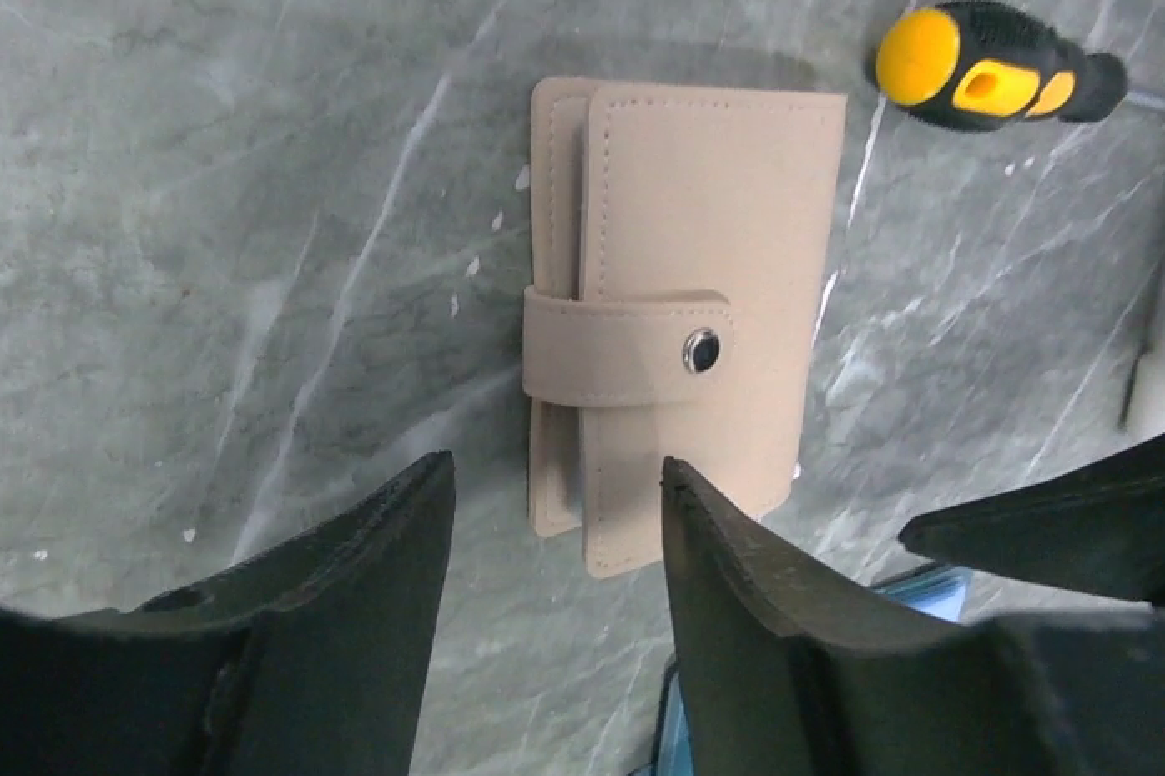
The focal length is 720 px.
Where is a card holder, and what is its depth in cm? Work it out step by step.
Position in the image: (683, 172)
Edges: (659, 560), (689, 87)
Apparent size = √((689 - 659)² + (560 - 87)²) = 474 px
Actual size ≈ 10.4 cm
Distance from the camera = focal length × actual size / apparent size = 720 × 10.4 / 474 = 15.8 cm
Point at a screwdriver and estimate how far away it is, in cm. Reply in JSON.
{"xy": [983, 70], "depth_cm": 16.7}
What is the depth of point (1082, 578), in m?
0.21
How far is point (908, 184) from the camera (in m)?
0.21
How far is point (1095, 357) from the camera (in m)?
0.30
